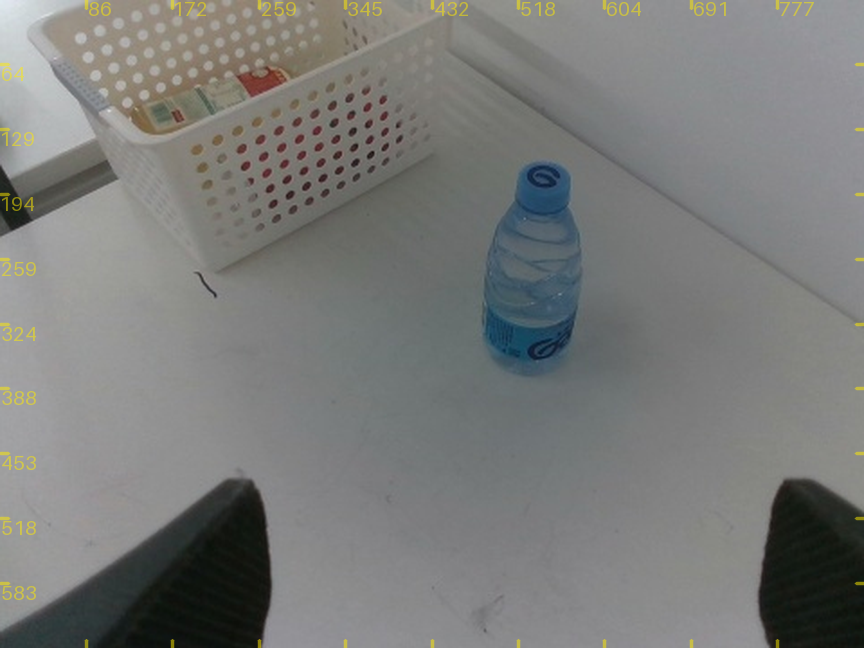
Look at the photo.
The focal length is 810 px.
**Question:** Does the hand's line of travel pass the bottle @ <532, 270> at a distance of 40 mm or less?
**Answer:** No

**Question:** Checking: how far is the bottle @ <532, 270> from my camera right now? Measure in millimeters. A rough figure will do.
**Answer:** 504 mm

